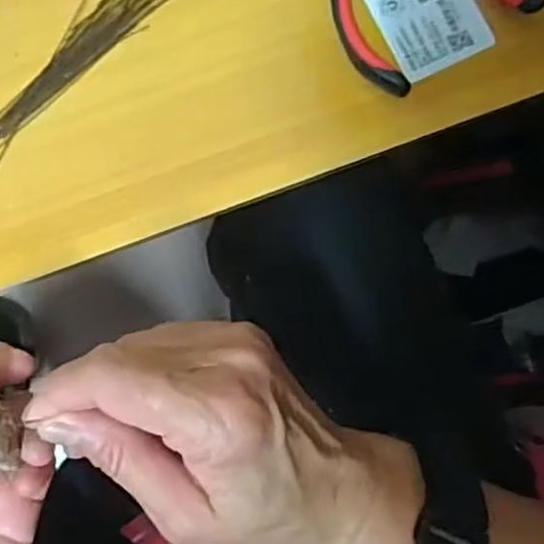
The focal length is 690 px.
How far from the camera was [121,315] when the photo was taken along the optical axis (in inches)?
32.54

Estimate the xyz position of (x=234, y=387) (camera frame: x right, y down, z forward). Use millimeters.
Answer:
(-13, 36, 222)

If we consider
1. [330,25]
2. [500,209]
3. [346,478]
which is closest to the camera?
[346,478]

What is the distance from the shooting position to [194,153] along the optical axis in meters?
0.341

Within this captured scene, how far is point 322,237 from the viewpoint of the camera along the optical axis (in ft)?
1.220

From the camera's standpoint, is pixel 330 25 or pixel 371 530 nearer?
pixel 371 530

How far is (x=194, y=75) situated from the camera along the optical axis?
34.0 cm

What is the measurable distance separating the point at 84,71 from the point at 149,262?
0.491 meters

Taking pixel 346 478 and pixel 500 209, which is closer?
pixel 346 478

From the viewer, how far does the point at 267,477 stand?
0.750ft

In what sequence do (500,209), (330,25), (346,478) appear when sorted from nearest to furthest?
(346,478) → (330,25) → (500,209)

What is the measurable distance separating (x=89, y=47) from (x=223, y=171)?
92mm

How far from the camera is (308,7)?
1.116ft

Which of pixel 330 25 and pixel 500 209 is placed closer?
pixel 330 25

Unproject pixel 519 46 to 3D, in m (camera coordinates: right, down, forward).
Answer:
(0.121, -0.113, 0.351)

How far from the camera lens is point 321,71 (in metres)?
0.337

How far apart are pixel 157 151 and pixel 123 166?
0.062 ft

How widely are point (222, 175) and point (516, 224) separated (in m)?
0.549

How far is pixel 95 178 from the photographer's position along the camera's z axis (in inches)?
13.27

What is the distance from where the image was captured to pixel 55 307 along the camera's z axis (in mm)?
815

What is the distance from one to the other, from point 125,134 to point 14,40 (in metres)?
0.073

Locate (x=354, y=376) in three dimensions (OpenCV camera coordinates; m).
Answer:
(0.042, 0.054, 0.376)

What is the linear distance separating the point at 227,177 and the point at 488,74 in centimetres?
14.0
